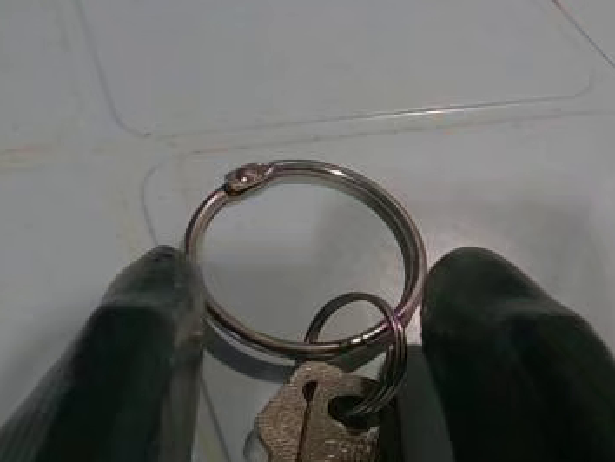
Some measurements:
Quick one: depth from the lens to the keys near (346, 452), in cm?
The camera is 9.6 centimetres from the keys near (346, 452).
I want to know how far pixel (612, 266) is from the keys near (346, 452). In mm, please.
It comes to 63 millimetres.
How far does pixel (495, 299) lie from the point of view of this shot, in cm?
Roughly 8.5 centimetres.
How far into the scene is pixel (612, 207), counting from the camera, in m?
0.137 metres.
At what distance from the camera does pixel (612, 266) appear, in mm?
It's roughly 128 millimetres from the lens.
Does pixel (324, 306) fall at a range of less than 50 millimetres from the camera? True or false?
false
